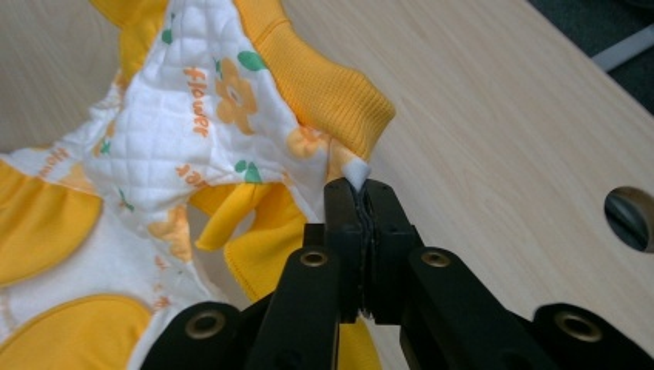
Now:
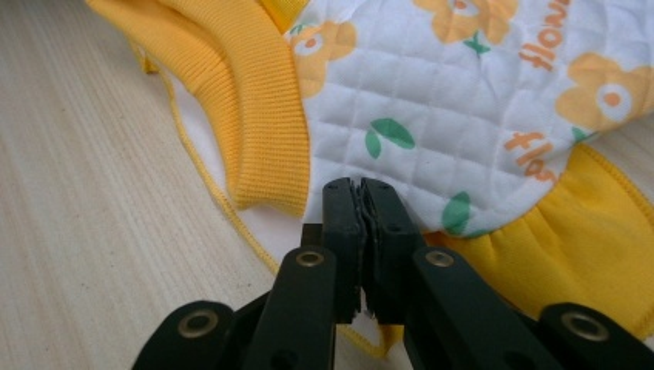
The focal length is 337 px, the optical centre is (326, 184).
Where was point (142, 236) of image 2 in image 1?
out of view
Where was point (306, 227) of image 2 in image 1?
on the gripper
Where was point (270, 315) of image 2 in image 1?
on the gripper
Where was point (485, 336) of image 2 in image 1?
on the gripper
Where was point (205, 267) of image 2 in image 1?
out of view
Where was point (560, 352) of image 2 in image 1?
on the gripper
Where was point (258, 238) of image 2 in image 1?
out of view
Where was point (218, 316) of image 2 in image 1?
on the gripper
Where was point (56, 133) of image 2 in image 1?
out of view
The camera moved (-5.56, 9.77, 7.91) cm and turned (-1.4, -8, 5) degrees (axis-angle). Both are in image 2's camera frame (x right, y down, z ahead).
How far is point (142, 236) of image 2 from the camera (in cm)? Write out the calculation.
Match in image 1: out of view, so can't triangulate
Depth ≈ 12.3 cm
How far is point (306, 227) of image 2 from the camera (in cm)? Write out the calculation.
Match in image 1: it moves with the camera, so can't triangulate
Depth ≈ 8.5 cm
